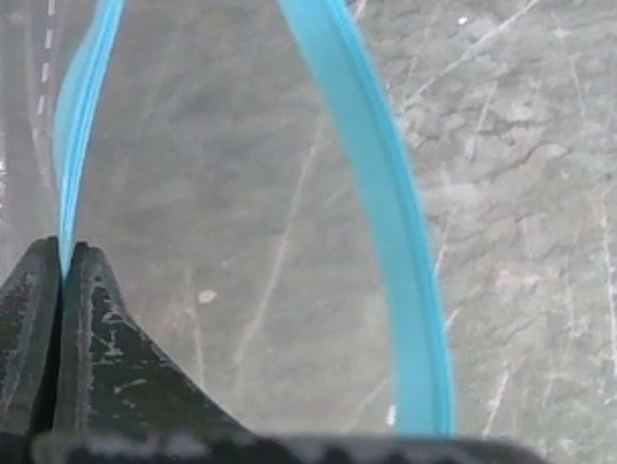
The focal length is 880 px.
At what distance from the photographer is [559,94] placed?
442mm

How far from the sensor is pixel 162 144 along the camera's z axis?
1.202 ft

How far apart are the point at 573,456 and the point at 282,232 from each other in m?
0.186

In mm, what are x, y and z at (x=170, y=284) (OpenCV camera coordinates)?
(-59, 23, 374)

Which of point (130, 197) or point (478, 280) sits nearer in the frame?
point (130, 197)

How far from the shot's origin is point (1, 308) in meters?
0.105

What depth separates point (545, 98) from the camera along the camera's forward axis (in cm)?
43.9

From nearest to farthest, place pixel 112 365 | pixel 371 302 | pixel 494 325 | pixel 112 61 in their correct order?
pixel 112 365 → pixel 112 61 → pixel 371 302 → pixel 494 325

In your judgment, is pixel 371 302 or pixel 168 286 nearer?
pixel 168 286

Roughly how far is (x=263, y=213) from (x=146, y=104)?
71 mm

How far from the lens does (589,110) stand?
449 mm

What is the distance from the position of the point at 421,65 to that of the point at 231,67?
0.090 metres

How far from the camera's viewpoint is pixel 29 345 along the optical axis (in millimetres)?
94

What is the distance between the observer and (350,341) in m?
0.411

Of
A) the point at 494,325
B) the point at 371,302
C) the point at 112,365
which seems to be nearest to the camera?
the point at 112,365

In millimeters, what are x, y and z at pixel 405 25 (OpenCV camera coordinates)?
(42, -93, 406)

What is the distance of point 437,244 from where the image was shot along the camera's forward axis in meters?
0.423

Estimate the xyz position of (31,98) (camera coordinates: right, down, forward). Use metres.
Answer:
(-0.110, -0.053, 0.332)

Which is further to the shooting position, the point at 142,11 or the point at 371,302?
the point at 371,302

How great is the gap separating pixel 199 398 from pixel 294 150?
312mm

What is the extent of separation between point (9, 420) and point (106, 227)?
0.292 metres

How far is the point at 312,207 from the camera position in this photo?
39.7cm

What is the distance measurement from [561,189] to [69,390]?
0.391m
